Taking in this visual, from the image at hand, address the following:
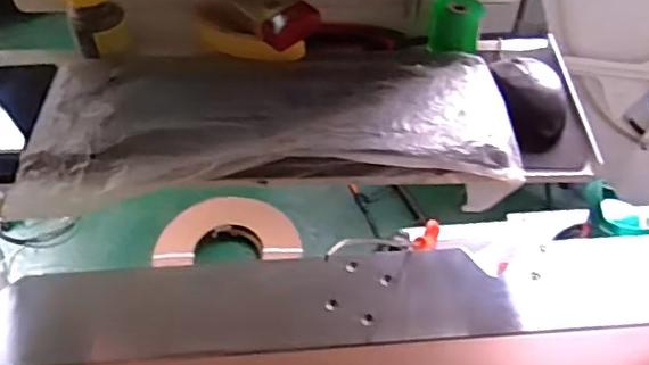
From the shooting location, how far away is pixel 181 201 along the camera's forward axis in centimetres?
205.8

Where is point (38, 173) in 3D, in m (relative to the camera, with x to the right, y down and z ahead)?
(-0.262, -0.008, 0.591)

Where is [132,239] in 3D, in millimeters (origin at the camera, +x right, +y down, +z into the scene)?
(-598, 178, 2017)

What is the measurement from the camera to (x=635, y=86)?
1656mm

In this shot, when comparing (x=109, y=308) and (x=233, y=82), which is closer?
(x=233, y=82)

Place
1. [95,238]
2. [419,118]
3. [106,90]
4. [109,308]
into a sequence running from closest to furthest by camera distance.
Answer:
[419,118]
[106,90]
[109,308]
[95,238]

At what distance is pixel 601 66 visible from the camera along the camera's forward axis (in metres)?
1.703

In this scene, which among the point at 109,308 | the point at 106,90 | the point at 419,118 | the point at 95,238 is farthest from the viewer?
the point at 95,238

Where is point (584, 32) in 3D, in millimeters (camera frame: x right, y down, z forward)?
(669, -387, 1668)

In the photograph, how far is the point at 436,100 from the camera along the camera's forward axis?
0.622 meters

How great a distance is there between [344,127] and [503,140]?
14.9 centimetres

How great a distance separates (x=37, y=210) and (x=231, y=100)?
0.210 meters

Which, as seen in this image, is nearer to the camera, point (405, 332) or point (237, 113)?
point (237, 113)

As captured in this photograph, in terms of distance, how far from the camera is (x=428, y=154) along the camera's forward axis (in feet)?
1.885

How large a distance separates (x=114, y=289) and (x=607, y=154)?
58.29 inches

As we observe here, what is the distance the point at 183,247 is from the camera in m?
1.812

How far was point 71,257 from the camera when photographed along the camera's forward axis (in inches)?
75.82

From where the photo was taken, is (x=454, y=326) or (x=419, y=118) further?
(x=454, y=326)

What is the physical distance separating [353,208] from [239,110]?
1.321 m

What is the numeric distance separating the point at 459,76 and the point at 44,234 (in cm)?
158.4

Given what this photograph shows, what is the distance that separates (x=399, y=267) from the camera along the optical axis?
2.353 ft

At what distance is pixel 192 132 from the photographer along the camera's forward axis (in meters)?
0.627

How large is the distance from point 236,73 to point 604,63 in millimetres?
1319
